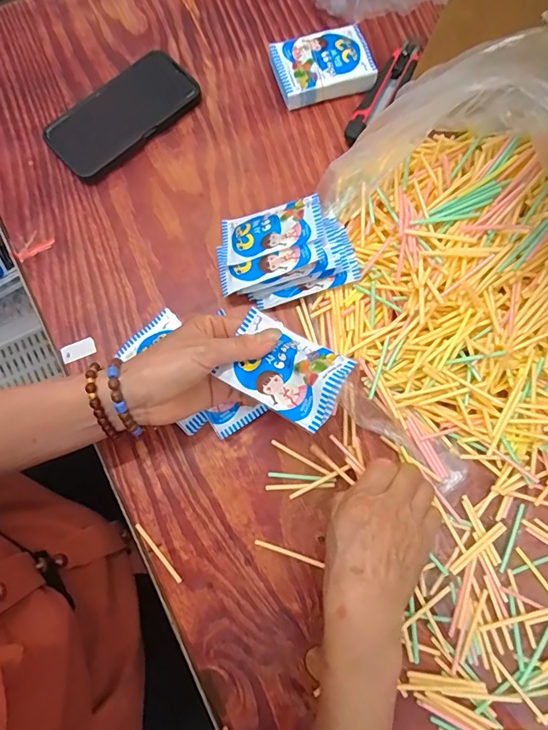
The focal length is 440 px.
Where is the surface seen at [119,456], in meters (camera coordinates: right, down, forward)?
(-0.144, 0.086, 0.405)

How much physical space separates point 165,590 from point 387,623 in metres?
0.19

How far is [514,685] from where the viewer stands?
36.4cm

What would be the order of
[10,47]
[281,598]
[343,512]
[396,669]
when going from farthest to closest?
[10,47] > [281,598] > [343,512] > [396,669]

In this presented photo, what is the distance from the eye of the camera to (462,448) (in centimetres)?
40.3

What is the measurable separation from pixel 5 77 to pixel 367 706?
2.264ft

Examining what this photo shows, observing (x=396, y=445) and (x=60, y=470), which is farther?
(x=60, y=470)

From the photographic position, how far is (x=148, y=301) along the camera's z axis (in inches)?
17.30

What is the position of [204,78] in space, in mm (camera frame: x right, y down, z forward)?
(-79, -328, 497)

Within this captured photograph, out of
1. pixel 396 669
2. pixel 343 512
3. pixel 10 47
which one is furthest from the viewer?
pixel 10 47

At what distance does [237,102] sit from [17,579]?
0.50 metres

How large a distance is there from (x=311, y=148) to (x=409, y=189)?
12.8 cm

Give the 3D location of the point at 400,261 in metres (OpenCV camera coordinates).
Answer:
(0.118, -0.097, 0.407)

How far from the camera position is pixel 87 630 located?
0.38 meters

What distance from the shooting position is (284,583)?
38.1cm

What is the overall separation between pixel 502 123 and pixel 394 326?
0.643ft

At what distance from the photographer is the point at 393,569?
31.9 centimetres

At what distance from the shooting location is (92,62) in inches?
19.81

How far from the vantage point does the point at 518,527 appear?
1.294ft

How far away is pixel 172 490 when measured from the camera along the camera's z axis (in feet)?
1.31

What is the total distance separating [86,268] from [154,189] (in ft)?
0.37

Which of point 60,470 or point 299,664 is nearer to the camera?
point 299,664

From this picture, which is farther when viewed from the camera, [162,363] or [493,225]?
[493,225]
